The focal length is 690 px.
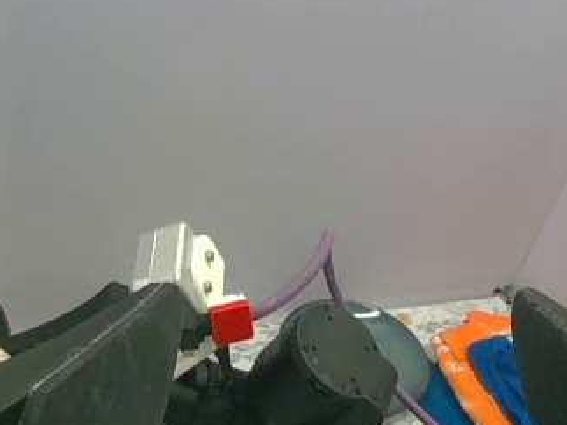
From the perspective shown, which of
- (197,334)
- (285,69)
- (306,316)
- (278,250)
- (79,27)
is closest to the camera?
(197,334)

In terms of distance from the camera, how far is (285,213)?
3.013 feet

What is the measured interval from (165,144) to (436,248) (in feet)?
1.567

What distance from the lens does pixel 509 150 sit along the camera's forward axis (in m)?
0.989

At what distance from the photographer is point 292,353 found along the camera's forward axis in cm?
35.7

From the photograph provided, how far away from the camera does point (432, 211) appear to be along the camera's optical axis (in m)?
1.013

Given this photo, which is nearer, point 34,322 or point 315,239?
point 34,322

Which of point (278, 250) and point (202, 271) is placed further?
point (278, 250)

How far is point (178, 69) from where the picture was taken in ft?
2.458

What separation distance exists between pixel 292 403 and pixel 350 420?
0.108ft

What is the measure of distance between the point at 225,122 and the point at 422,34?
0.259 m

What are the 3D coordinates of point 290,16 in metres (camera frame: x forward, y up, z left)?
(0.752, 0.213, -0.009)

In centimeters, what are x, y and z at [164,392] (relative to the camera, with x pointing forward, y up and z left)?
(14.3, -3.7, 2.4)

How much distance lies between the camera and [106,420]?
0.110 metres

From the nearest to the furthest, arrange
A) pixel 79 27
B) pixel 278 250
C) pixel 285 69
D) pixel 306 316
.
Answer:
1. pixel 306 316
2. pixel 79 27
3. pixel 285 69
4. pixel 278 250

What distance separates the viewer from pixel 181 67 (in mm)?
749

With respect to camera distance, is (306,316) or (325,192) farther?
(325,192)

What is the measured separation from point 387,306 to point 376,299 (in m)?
0.031

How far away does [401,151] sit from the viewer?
92.2 centimetres

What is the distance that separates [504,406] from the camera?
2.809ft

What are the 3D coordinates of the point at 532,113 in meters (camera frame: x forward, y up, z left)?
(0.963, 0.143, -0.359)

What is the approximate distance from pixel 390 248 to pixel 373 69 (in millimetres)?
307

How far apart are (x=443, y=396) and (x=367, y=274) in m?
0.223
